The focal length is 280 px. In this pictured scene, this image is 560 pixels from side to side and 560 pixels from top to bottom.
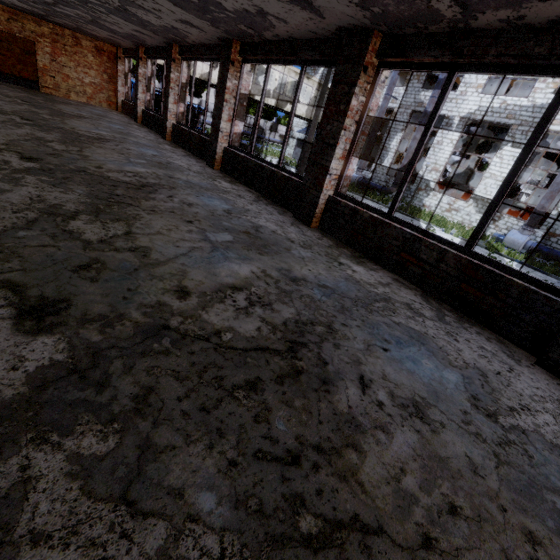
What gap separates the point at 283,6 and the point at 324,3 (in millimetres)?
850

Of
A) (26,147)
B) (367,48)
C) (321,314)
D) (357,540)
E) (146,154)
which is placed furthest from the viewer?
(146,154)

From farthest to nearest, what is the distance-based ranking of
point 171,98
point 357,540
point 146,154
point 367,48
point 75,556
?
point 171,98, point 146,154, point 367,48, point 357,540, point 75,556

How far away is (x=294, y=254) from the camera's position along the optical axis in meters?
4.21

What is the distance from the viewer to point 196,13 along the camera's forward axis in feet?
19.9

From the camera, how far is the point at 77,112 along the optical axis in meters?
11.8

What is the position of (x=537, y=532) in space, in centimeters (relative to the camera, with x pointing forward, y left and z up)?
(155, -140, -137)

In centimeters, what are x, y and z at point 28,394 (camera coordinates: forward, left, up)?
(148, 131, -59)

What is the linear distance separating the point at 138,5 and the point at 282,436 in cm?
963

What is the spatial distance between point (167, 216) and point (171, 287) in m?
1.93

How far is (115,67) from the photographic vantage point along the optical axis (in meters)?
16.6

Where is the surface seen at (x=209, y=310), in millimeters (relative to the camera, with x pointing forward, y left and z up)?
(2498, 626, -265)

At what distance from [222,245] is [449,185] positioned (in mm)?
26602

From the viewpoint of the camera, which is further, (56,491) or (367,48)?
(367,48)

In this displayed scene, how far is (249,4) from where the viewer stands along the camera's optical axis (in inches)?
188

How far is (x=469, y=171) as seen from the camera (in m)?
35.7

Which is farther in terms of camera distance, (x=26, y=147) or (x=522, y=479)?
(x=26, y=147)

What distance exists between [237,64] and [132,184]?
4855mm

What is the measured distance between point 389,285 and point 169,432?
348 centimetres

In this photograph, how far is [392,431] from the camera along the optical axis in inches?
74.0

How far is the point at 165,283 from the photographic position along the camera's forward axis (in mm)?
2677

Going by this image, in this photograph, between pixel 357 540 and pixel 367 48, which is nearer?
pixel 357 540

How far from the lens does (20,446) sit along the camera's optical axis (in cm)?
128
